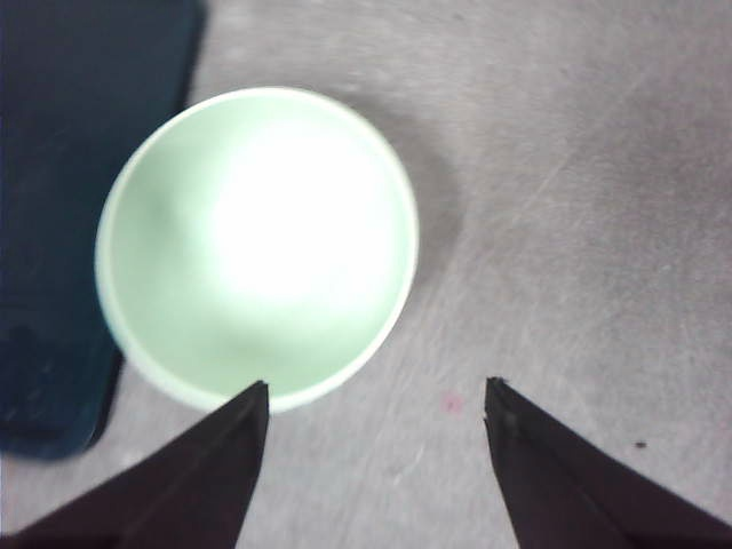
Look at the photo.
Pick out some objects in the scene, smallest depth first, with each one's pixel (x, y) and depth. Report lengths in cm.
light green bowl: [270, 235], 27.6 cm
dark blue tray: [84, 82], 29.2 cm

